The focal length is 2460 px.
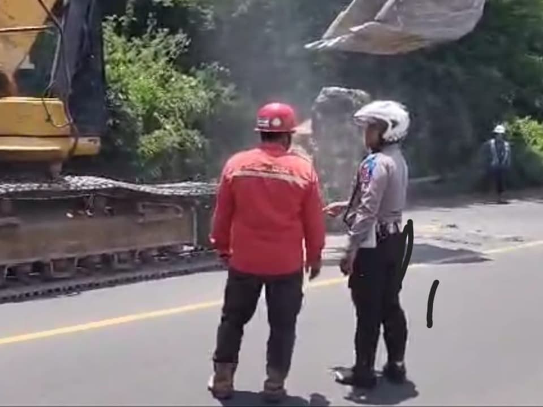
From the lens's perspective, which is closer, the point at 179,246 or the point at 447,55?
the point at 447,55

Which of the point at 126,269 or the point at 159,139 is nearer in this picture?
the point at 126,269

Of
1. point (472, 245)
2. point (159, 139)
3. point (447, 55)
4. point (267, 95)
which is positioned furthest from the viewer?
point (159, 139)

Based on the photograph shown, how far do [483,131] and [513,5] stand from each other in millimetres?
2191

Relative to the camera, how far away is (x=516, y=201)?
1244 centimetres

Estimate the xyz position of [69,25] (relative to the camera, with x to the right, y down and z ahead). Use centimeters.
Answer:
(-52, -46, 637)

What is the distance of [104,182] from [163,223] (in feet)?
1.88

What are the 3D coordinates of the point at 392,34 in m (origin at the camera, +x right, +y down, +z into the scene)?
(0.17, -0.23, 3.41)

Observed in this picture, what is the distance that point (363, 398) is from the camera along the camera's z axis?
606cm

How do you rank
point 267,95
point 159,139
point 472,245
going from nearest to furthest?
point 267,95
point 472,245
point 159,139

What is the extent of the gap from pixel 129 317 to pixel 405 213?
0.84 m

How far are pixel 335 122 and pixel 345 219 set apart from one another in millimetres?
4349

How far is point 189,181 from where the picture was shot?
11.9 meters

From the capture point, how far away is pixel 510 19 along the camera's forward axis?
4.28m

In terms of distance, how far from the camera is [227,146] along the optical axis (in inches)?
425

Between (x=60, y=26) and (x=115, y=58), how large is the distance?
4433 mm

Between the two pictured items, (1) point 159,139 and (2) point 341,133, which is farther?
(1) point 159,139

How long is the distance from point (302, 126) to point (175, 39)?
60 cm

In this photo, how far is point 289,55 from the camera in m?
6.00

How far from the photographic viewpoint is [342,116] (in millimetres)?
9624

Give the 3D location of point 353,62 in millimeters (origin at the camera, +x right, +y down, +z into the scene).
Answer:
(218, -374, 6521)

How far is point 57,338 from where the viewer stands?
514 centimetres

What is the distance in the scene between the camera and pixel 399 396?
603 centimetres
